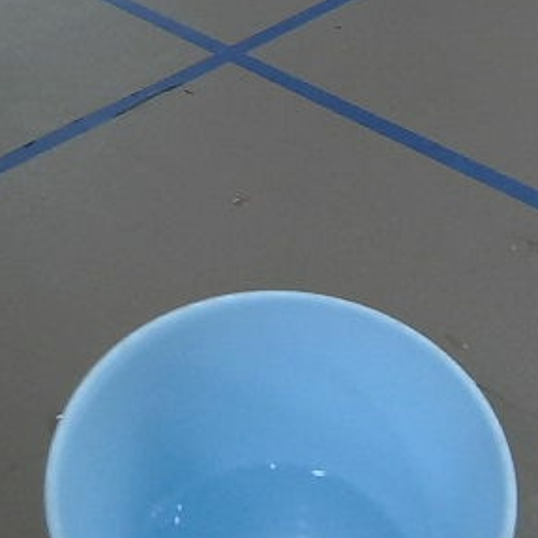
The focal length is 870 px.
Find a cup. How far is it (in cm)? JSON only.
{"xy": [280, 480], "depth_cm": 19.5}
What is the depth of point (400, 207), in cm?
32.6
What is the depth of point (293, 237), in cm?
31.5
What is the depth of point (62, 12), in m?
0.459
